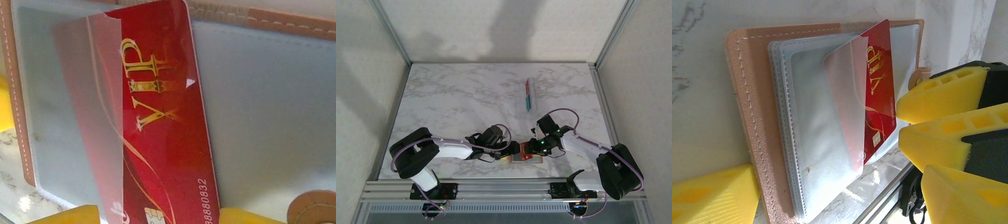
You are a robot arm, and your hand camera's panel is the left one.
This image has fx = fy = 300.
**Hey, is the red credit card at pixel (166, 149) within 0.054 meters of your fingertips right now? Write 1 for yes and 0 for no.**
1

